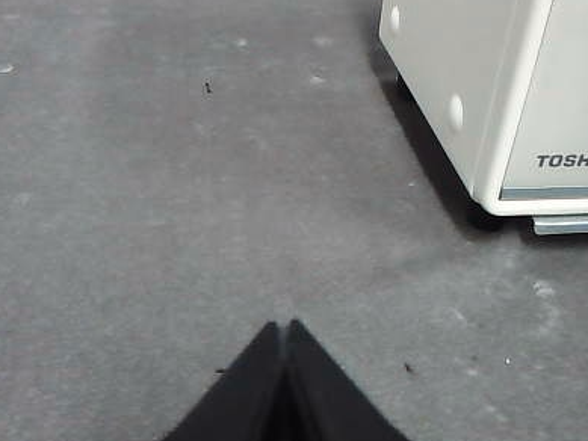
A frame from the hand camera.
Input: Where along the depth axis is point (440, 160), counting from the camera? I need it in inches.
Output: roughly 16.1 in
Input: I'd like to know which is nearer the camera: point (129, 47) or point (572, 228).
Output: point (572, 228)
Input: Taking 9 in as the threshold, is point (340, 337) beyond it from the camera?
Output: yes
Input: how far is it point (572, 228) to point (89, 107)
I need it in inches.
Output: roughly 11.6 in
